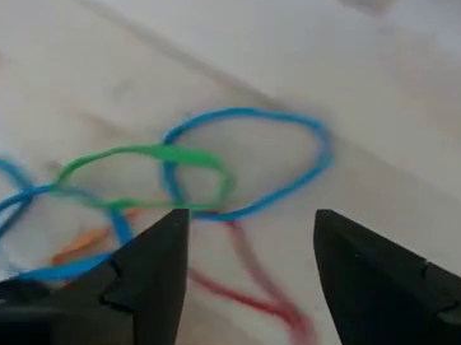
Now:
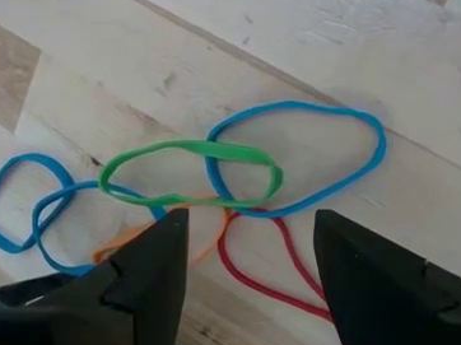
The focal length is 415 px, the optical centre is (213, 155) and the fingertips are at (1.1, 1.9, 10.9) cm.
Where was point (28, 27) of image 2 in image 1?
out of view
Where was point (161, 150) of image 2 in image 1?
[117, 155]
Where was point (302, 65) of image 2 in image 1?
[254, 73]
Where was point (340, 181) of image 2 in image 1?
[290, 185]
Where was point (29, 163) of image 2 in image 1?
out of view
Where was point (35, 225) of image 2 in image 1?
out of view
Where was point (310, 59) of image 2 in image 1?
[261, 67]
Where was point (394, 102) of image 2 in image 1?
[338, 108]
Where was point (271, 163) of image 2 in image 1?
[224, 167]
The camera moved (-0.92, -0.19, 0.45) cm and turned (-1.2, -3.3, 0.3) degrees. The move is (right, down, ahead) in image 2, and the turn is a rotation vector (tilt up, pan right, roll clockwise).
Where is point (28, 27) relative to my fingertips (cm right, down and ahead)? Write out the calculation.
Same point in image 1: out of view, so can't triangulate
Depth ≈ 19.7 cm
Right of the camera ≈ -8.9 cm
Down from the camera ≈ -6.2 cm
Offset = (right, down, depth) - fingertips = (-8.9, -6.2, 19.7) - (1.1, 1.9, 10.9) = (-10.0, -8.1, 8.8) cm
Would the fingertips close on that exact spot? no
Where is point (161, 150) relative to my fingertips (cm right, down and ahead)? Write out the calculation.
Same point in image 1: (117, 155)
Lens distortion: small
Corrected for the turn = (117, 155) rotated by (1.2, 3.3, -0.3) degrees = (142, 147)
Disparity in x = 142 - 161 = -19 px
Pixels from centre = 142 - 213 = -71 px
Depth = (focal length × move right - pixels from centre × move ahead) / disparity = (415 × (-0.92) - (-71) × 0.45) / (-19) = (-381.8 - (-31.95)) / (-19) = -349.85 / (-19) = 18.4 cm
Right of the camera = (x - centre x) × depth / focal length = (161 - 213) × 18.4 / 415 = -2.3 cm
Down from the camera = (y - centre y) × depth / focal length = (150 - 155) × 18.4 / 415 = -0.2 cm
Offset = (right, down, depth) - fingertips = (-2.3, -0.2, 18.4) - (1.1, 1.9, 10.9) = (-3.4, -2.1, 7.5) cm
Would the fingertips close on that exact spot? no
